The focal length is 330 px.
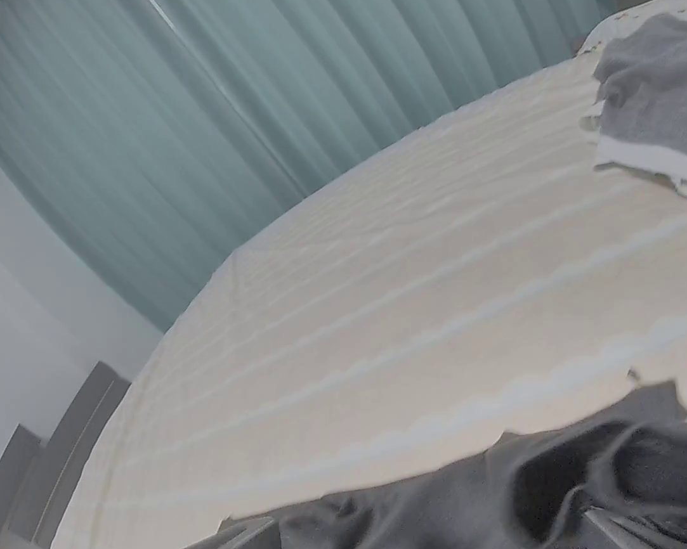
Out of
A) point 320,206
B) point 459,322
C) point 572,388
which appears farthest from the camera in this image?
point 320,206

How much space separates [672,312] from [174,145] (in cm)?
197.5

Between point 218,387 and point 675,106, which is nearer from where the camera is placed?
point 675,106

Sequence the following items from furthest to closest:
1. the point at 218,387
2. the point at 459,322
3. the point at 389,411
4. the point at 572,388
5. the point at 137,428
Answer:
the point at 137,428
the point at 218,387
the point at 459,322
the point at 389,411
the point at 572,388

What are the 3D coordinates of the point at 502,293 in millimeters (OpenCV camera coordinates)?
(110, 10, 214)

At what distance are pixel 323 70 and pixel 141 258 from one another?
1.577 m

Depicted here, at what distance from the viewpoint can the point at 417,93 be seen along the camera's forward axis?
1.333 m

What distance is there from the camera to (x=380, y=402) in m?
0.208

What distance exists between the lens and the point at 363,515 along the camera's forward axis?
0.126m

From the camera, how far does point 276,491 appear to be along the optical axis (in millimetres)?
205

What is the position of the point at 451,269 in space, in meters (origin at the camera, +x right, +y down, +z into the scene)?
(0.093, -0.006, 0.279)

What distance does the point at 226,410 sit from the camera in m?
0.356

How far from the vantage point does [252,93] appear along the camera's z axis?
4.801 feet

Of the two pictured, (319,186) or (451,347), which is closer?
(451,347)

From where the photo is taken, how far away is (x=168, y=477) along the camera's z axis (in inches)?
13.31

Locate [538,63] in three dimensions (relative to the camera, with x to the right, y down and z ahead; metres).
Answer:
(0.729, -0.920, 1.138)

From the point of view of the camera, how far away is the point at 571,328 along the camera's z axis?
0.153 meters

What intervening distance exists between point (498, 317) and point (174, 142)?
188.3 centimetres

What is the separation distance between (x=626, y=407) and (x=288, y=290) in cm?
47.7

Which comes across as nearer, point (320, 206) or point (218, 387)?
point (218, 387)

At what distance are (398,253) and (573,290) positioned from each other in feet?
0.709

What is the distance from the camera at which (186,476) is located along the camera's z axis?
1.021 feet

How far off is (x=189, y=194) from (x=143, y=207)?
13.61 inches
